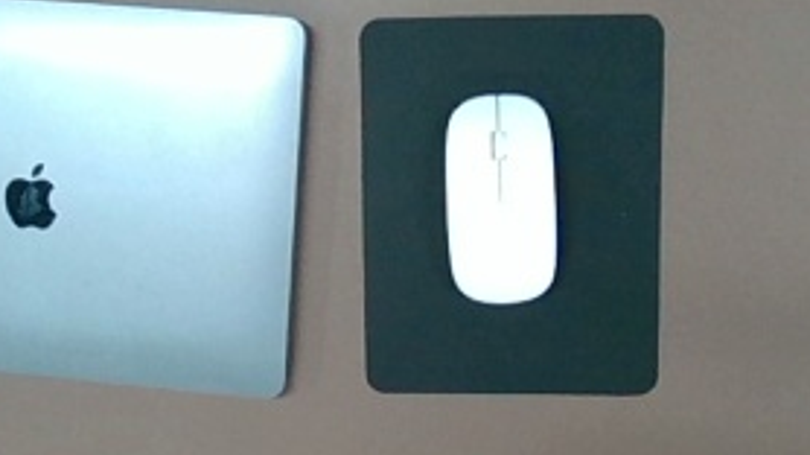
Prompt: If you wanted to hide one of these under the other, which would go on top, the laptop or the white mouse? Answer in JSON.
Response: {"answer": "the laptop"}

Prompt: If the picture were mirrored horizontally, on which side of the white mouse would the laptop show up, right or left? Answer in JSON.
Response: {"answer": "right"}

Prompt: Suppose a drawer is sized exactly for the white mouse. Could the laptop go in it? Answer in JSON.
Response: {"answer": "no"}

Prompt: Quick one: tapping the laptop to move it nearer the white mouse. left or right side, as seen in the image? Answer in JSON.
Response: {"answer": "left"}

